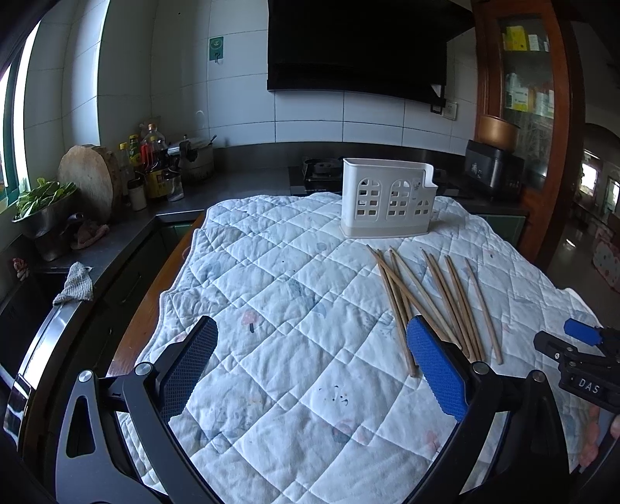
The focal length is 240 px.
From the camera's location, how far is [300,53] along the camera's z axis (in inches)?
30.60

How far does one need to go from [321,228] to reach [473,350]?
0.362m

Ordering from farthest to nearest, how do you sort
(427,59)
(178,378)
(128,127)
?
(427,59) > (128,127) > (178,378)

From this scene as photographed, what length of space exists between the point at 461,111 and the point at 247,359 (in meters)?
1.551

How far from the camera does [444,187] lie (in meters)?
0.886

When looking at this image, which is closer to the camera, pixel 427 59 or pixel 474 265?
pixel 474 265

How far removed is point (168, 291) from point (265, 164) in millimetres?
925

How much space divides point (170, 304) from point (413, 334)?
30.2 centimetres

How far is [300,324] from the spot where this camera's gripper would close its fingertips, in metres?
0.159

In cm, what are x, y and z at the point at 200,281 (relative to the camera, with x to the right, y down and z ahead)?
(-17.6, 4.8, 34.5)

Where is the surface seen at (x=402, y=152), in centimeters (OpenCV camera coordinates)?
(47.6, -52.0, 113.1)

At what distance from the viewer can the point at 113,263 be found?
422mm

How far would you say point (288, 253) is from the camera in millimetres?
412

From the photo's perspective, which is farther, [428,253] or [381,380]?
[428,253]

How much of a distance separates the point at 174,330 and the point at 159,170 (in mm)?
685

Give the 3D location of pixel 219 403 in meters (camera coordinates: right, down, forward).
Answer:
(-0.089, 0.147, 0.182)

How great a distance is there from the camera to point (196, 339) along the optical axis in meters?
0.087

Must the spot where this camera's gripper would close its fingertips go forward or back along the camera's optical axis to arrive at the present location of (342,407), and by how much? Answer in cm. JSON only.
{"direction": "forward", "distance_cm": 5.5}

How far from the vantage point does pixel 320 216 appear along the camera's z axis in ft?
1.780

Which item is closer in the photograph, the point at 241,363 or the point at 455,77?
the point at 241,363

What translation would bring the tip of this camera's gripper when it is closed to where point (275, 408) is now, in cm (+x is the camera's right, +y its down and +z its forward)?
(-3.4, 11.2, 5.5)

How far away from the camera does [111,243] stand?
487mm

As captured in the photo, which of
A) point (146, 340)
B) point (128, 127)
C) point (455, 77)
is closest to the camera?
point (146, 340)

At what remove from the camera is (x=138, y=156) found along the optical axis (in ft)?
2.267

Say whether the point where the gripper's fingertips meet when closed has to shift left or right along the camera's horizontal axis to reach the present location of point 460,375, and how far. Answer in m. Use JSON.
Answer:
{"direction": "right", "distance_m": 0.050}

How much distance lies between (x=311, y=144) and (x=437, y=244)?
2.785 feet

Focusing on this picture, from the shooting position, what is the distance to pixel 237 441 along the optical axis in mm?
152
